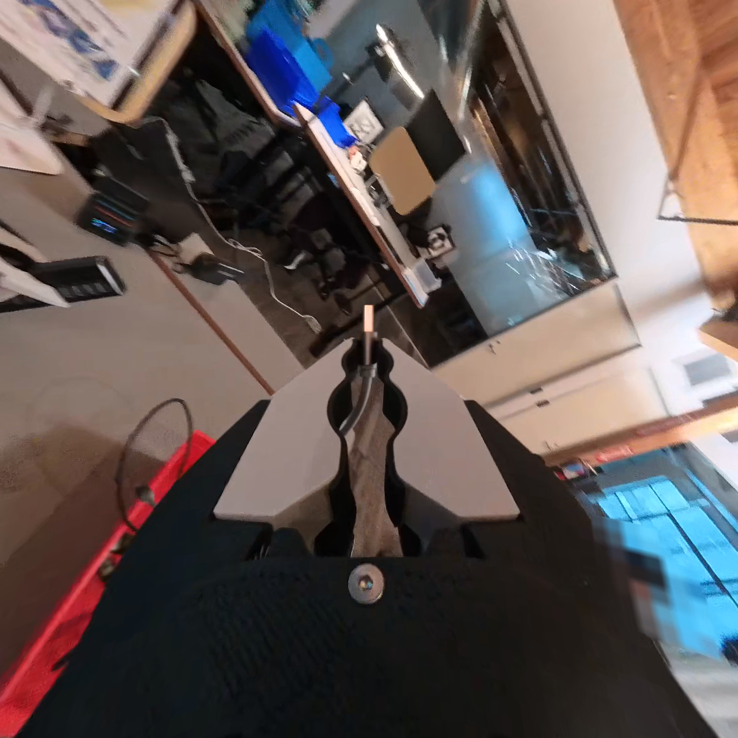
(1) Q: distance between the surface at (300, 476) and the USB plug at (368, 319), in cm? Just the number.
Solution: 8.8
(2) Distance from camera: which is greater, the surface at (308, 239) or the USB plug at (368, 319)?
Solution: surface at (308, 239)
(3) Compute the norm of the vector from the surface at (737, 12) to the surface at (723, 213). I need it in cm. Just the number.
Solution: 151.8
